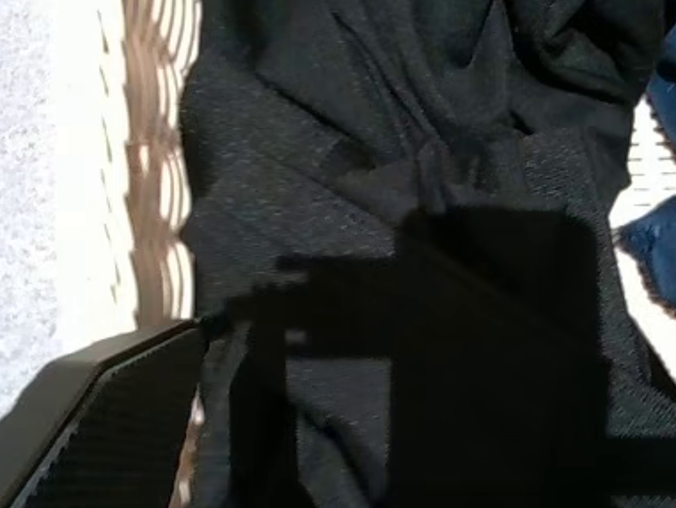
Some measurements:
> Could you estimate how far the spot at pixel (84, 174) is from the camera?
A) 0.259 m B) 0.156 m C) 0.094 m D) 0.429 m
B)
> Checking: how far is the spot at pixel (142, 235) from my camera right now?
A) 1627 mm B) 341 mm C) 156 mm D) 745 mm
C)
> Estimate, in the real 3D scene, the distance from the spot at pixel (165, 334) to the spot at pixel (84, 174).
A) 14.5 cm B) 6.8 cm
B)
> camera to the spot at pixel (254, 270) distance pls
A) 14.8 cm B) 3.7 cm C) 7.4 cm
A)
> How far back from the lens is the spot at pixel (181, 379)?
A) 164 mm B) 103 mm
B)
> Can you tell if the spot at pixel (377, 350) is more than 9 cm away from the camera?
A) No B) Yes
B)
